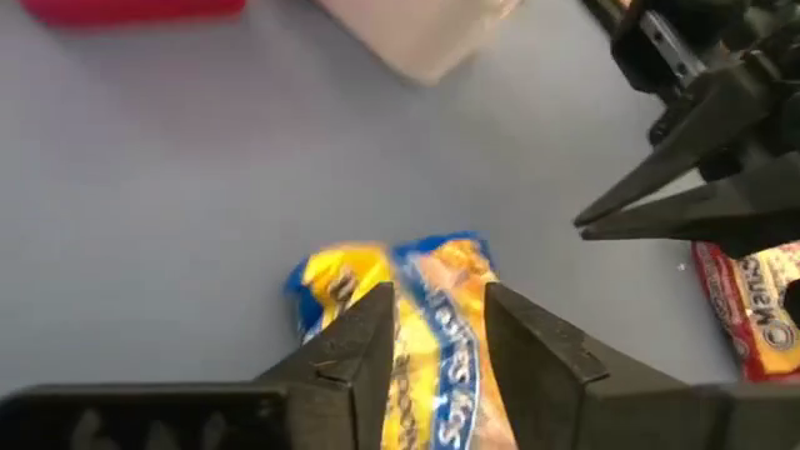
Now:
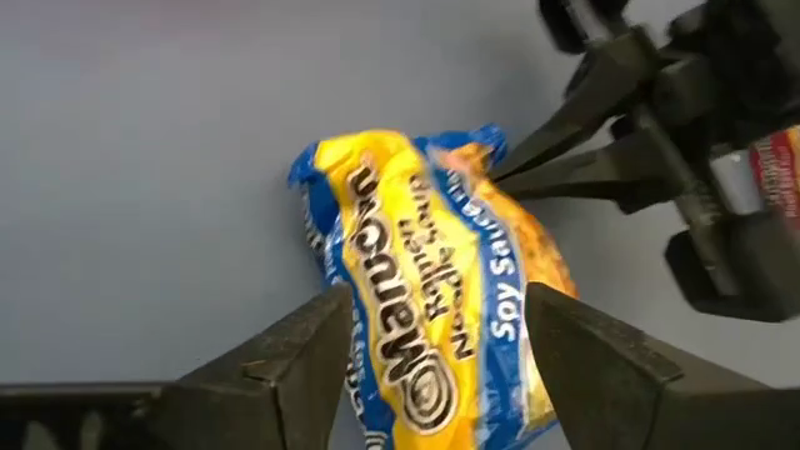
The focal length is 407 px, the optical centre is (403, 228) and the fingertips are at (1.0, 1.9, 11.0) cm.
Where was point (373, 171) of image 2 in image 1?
[351, 281]
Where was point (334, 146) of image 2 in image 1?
[319, 260]
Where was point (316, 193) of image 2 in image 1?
[301, 298]
